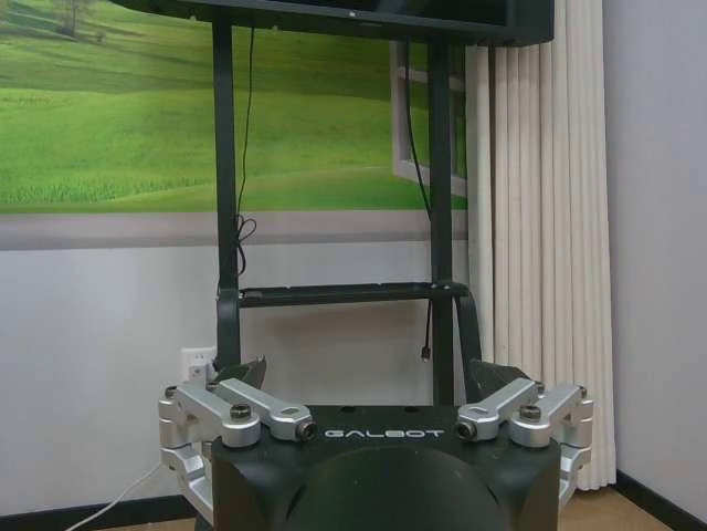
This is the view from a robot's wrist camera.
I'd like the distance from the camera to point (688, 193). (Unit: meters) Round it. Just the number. 0.75
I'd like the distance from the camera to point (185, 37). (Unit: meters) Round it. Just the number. 0.82
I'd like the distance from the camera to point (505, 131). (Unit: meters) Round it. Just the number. 0.85
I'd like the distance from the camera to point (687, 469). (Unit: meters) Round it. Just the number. 0.77
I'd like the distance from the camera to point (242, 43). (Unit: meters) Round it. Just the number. 0.83
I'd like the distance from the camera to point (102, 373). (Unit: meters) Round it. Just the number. 0.81
